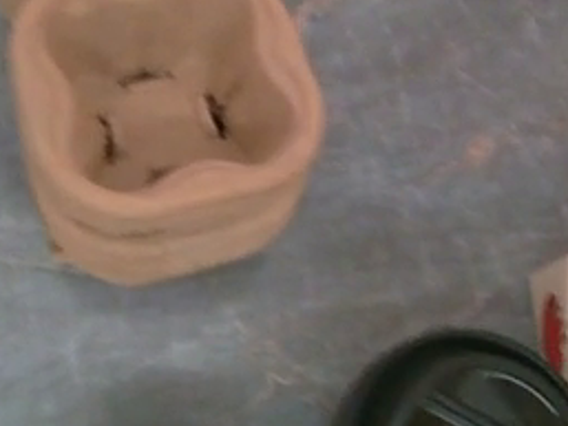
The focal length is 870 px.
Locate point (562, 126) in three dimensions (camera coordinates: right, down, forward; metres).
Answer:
(0.143, -0.045, 0.448)

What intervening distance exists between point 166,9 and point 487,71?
0.193 metres

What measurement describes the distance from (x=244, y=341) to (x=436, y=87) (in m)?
0.162

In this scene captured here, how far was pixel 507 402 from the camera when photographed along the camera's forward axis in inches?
11.30

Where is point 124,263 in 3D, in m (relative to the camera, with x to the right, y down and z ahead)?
(-0.059, 0.018, 0.325)

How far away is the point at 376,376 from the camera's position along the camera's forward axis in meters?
0.287

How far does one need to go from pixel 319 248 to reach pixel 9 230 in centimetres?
14.3

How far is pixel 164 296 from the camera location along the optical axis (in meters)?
0.398

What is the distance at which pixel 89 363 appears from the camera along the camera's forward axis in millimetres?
386

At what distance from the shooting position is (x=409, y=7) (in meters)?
0.455

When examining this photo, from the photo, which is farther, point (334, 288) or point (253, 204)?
point (334, 288)

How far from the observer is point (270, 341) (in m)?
0.400

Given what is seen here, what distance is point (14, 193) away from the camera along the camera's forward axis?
1.316 ft

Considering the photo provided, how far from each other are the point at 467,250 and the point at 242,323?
0.373 ft

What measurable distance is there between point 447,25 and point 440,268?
0.130 metres

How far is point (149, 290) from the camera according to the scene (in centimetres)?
39.8

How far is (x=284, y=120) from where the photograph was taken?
0.317 meters

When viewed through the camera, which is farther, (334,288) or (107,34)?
(334,288)

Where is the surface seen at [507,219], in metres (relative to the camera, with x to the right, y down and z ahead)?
(0.109, 0.002, 0.430)

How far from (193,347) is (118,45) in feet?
0.461
